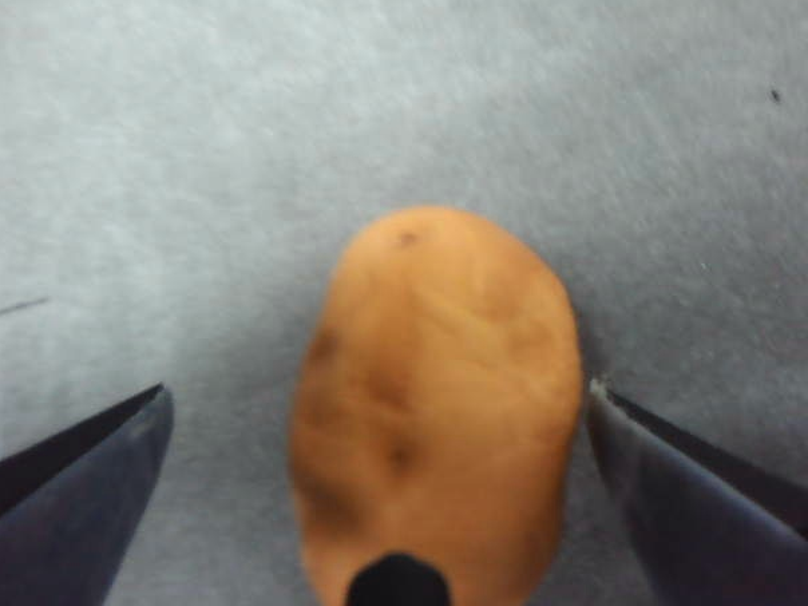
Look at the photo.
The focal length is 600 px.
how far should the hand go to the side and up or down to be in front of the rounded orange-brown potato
right 0.009 meters and up 0.018 meters

